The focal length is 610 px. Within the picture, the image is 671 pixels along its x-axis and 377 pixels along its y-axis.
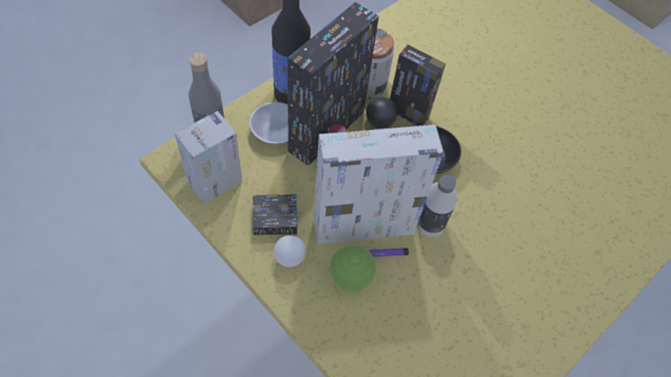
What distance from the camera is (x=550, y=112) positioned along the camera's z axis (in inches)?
53.42

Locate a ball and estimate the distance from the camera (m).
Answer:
(381,112), 1.251 m

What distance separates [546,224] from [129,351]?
53.55 inches

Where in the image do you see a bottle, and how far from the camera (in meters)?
(438,206), 1.084 meters

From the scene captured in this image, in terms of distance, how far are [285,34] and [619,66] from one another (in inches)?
32.17

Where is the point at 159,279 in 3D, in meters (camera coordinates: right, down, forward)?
(-0.591, 0.306, 2.062)

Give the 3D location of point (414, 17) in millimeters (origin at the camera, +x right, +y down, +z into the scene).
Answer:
(192, -416, 1488)

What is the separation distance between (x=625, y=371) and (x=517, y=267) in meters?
1.127

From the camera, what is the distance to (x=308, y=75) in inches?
40.14

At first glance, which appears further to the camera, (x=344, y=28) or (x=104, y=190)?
(x=104, y=190)

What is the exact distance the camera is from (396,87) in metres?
1.262

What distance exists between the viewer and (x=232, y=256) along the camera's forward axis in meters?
1.129

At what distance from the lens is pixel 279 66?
1.226m

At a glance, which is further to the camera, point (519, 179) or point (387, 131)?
point (519, 179)

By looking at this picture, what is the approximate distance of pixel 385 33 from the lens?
1261mm

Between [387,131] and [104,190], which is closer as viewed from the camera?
[387,131]

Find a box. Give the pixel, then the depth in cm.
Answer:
(374, 182), 98.7 cm

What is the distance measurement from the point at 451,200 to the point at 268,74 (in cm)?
164.1

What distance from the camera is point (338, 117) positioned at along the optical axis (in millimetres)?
1216

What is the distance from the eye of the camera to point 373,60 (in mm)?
1242
